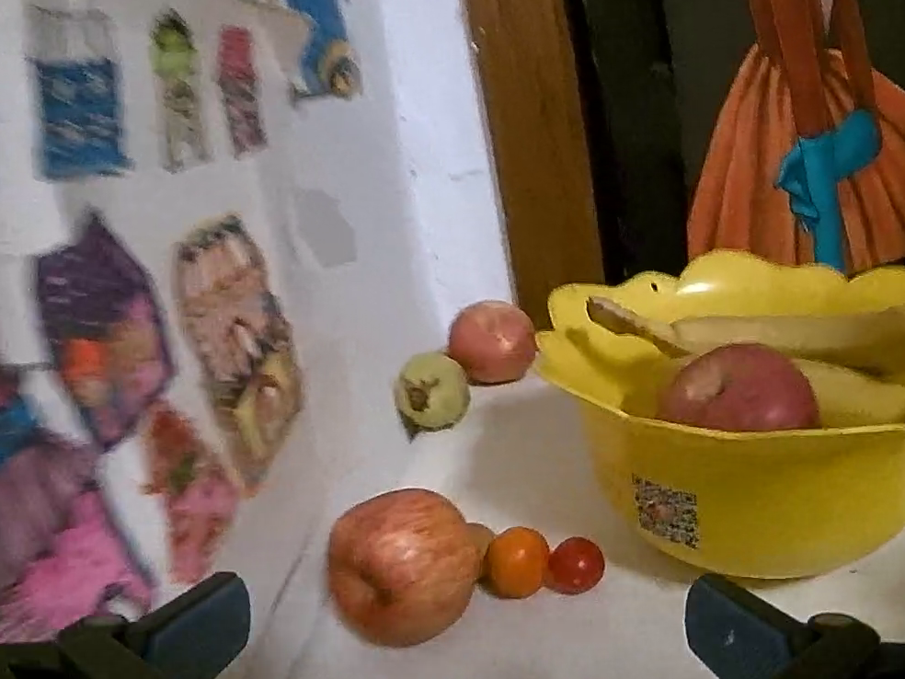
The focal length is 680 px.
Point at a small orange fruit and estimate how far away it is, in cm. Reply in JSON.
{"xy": [515, 562], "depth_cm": 29.3}
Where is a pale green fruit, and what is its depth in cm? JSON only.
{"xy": [433, 396], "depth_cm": 45.1}
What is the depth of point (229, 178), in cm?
26.8
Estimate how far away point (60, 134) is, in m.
0.165
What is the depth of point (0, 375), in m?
0.148
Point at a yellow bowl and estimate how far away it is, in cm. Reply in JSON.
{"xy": [739, 504], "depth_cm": 23.3}
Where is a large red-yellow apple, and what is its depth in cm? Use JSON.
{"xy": [403, 554], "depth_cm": 26.2}
